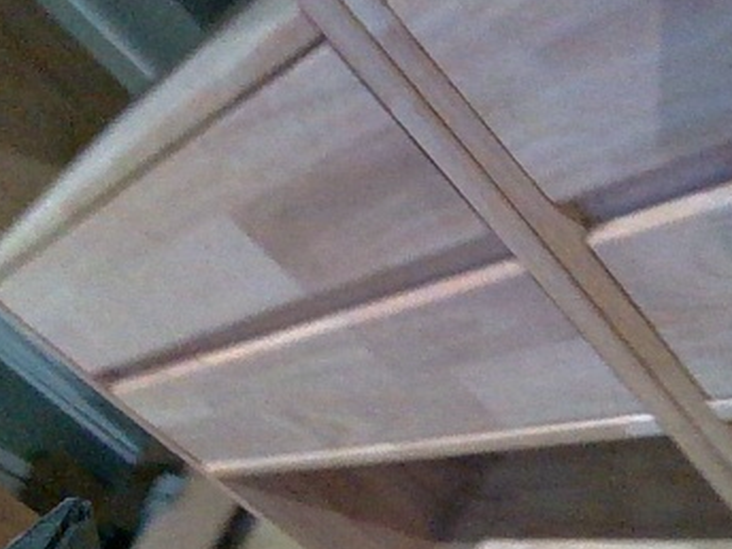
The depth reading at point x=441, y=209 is 47.3 cm.
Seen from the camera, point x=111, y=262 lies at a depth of 68.3 cm.
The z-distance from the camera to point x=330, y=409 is 71.1 cm.
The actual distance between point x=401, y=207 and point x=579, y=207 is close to 10.3 cm.
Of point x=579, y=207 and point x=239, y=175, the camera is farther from point x=239, y=175.
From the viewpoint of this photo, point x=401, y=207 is 48.6 cm away.
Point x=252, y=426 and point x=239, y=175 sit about 35.6 cm from each other.
